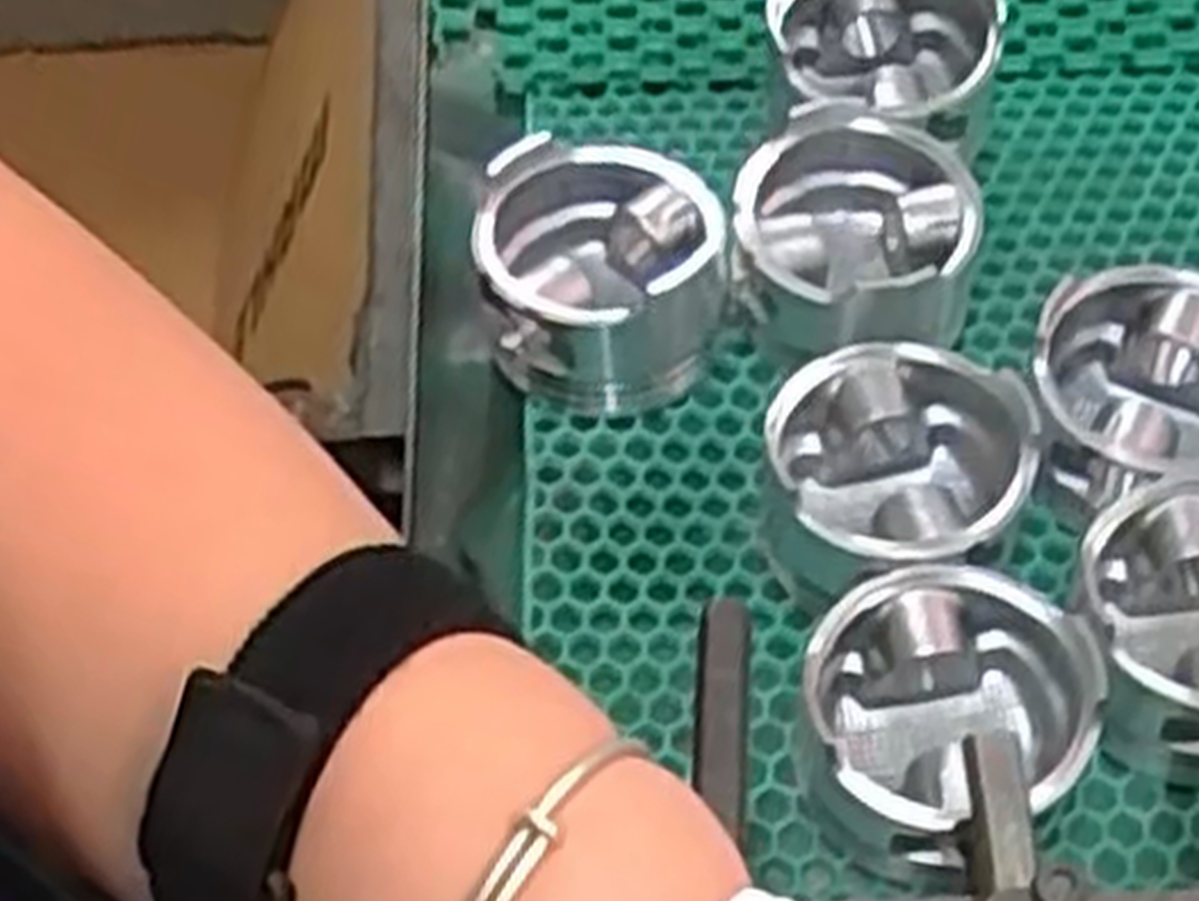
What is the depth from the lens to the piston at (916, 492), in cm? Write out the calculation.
Edges: (760, 475), (1037, 475)
True size across the view ≈ 8.3 cm
Size in the image = 1037 - 760 = 277 px
Focal length ≈ 1760 px
Distance from the camera = focal length × true size / size in the image = 1760 × 8.3 / 277 = 52.7 cm
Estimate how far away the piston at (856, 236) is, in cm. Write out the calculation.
Edges: (729, 236), (982, 236)
True size across the view ≈ 8.3 cm
Size in the image = 982 - 729 = 253 px
Distance from the camera = focal length × true size / size in the image = 1760 × 8.3 / 253 = 57.7 cm
